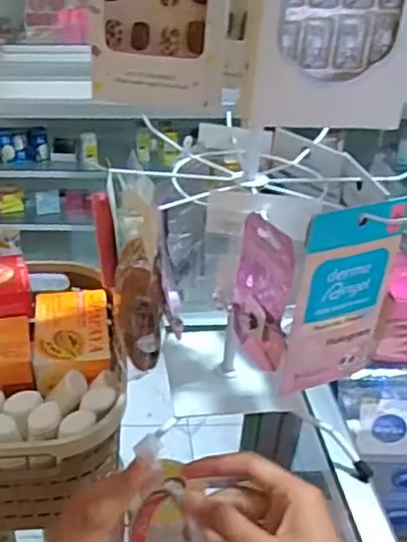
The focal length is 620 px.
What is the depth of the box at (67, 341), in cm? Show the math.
Endpoints: (46, 292), (46, 392)
Actual size ≈ 8.5 cm
Size in the image = 392 - 292 = 100 px
Depth = focal length * actual size / size in the image = 620 * 8.5 / 100 = 52.7 cm
